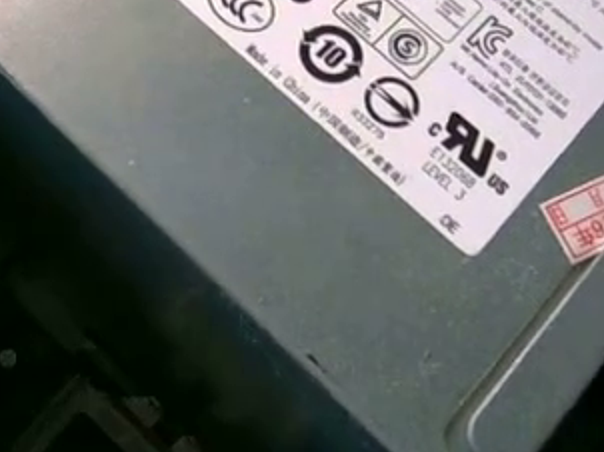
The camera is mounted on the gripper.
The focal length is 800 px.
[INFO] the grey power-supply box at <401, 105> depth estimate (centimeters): 8.5
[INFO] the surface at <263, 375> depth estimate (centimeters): 9.0
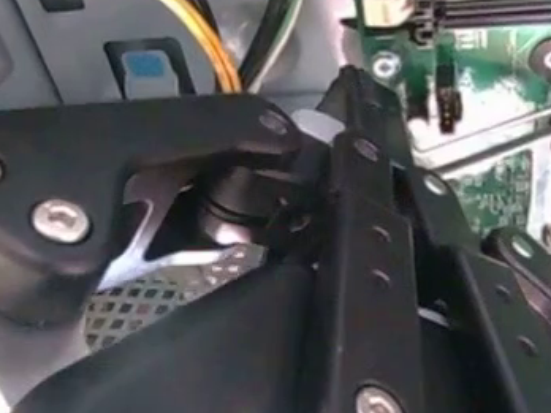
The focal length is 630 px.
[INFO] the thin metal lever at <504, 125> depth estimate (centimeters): 16.8
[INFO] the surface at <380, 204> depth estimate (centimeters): 10.3
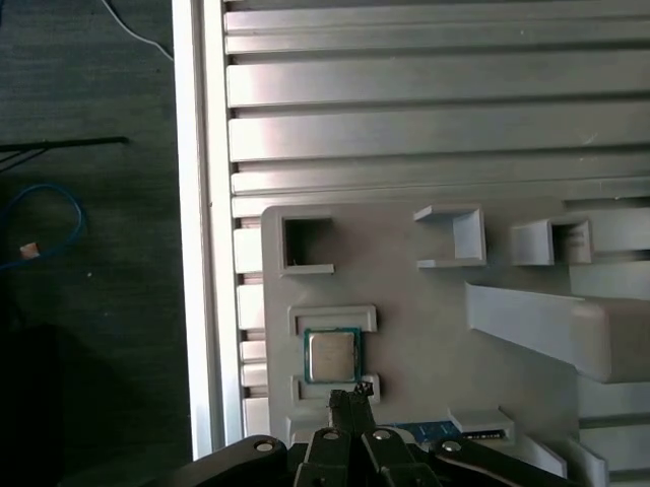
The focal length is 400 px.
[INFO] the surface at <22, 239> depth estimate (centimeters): 112.5
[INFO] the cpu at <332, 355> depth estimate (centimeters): 26.5
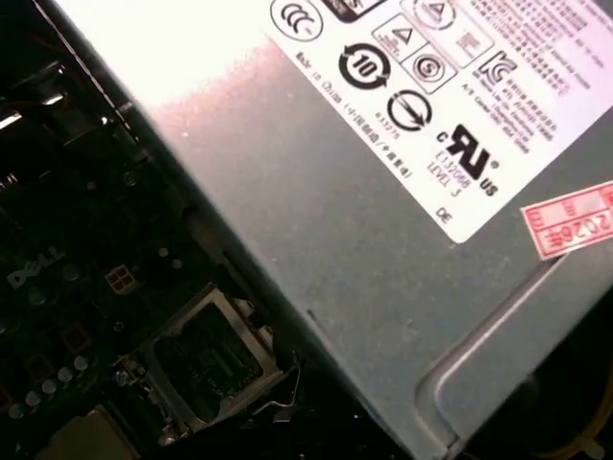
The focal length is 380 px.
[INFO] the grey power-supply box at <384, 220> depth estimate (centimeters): 4.5
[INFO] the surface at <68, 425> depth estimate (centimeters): 15.6
